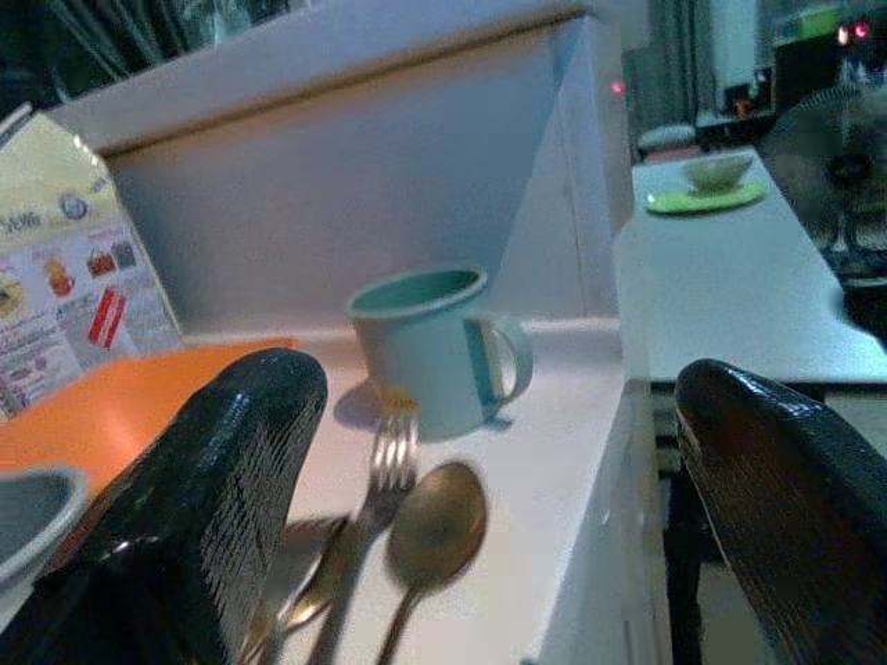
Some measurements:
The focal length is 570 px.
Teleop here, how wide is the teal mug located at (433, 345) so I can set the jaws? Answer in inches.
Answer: It's about 2.8 in across.
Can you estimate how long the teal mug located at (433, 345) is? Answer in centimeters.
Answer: My estimate is 10.6 cm.
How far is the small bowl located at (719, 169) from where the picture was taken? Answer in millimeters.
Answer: 1080 mm or so.
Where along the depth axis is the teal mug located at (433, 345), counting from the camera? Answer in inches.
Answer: About 11.5 in from the camera.
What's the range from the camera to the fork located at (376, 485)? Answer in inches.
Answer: Estimated at 11.2 in.
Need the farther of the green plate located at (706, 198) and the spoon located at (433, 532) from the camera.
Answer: The farther one is the green plate.
